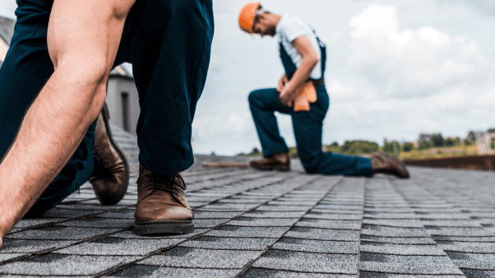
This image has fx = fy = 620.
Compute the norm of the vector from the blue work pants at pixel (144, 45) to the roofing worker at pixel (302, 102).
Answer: 8.1 feet
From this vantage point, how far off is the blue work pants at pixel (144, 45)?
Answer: 4.5 feet
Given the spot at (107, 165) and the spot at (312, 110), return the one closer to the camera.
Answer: the spot at (107, 165)
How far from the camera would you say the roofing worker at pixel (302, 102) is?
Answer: 12.3 feet
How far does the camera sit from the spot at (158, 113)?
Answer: 4.5 feet
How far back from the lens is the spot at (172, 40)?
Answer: 4.4 feet
